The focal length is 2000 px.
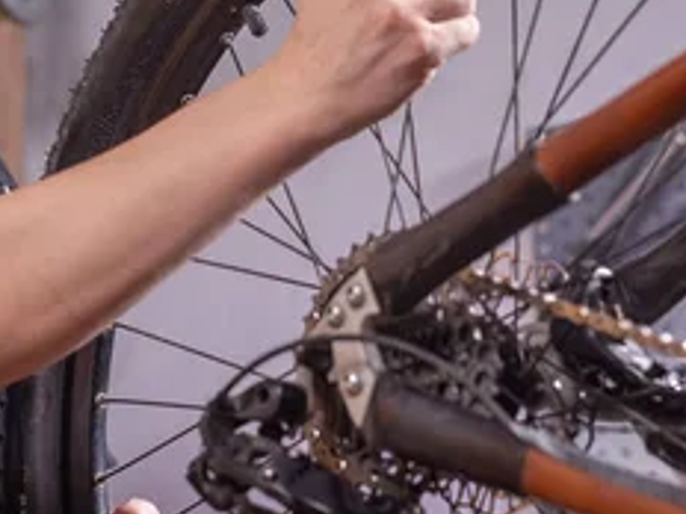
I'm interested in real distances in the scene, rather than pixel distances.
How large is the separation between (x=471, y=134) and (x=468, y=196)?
1.92 m

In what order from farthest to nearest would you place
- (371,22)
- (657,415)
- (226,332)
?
(226,332) > (657,415) > (371,22)

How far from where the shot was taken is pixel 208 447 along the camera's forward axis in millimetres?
925

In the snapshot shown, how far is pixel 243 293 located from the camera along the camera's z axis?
2.51 metres

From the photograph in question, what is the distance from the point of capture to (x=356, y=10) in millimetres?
819

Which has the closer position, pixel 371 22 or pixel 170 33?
pixel 371 22

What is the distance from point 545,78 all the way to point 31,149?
0.90 metres

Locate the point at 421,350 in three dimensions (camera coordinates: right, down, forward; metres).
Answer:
(0.03, 0.04, 0.86)

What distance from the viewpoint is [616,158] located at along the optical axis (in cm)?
81

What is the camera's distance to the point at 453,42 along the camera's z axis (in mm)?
836

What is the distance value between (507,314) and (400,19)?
0.17m

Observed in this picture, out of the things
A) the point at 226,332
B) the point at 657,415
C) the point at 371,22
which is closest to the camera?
the point at 371,22

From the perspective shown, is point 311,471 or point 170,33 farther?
point 170,33

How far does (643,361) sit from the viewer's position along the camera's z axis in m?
0.99

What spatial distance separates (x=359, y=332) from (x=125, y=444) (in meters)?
0.86

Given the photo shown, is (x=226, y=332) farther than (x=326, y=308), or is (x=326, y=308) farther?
(x=226, y=332)

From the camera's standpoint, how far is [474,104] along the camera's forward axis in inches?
109

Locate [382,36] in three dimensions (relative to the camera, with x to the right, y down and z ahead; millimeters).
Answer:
(16, -90, 814)

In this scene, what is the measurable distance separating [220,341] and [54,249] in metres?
1.63

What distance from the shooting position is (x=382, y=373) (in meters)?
0.86

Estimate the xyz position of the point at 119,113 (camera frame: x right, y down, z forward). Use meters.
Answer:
(-0.13, -0.08, 1.12)

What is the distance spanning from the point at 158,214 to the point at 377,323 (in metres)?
0.11

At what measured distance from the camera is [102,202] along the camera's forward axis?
844 mm
